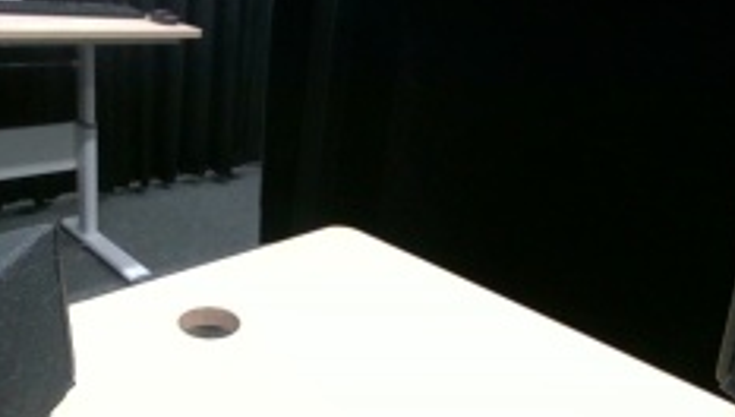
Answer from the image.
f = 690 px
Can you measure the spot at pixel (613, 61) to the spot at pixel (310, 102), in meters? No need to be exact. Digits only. 0.8
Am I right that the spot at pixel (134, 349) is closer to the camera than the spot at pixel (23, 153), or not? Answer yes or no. Yes.
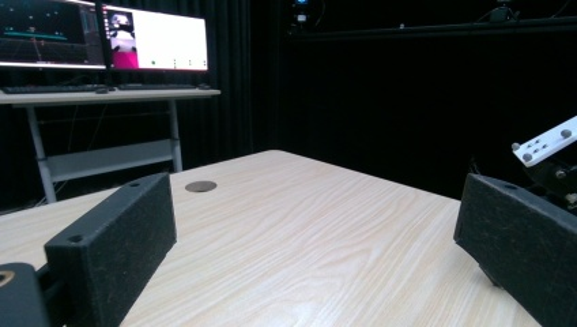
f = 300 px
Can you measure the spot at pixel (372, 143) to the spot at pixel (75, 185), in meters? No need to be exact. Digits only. 1.9
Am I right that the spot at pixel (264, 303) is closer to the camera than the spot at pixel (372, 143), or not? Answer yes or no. Yes.
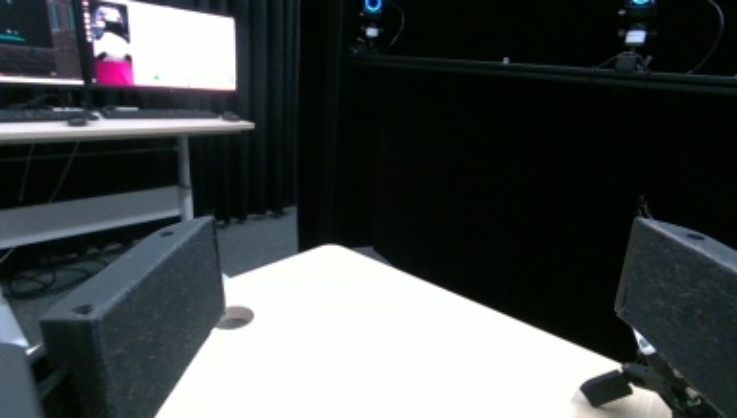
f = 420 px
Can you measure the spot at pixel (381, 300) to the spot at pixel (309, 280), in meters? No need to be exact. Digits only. 0.1
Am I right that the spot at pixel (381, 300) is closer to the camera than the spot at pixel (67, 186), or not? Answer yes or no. Yes.
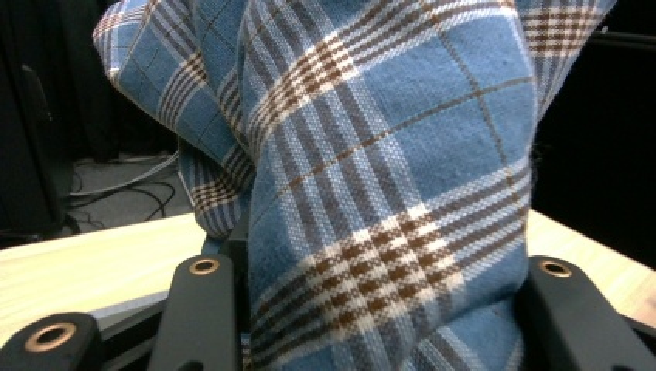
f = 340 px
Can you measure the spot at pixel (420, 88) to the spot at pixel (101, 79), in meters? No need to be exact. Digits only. 2.3
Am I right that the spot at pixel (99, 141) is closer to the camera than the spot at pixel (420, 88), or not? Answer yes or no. No.
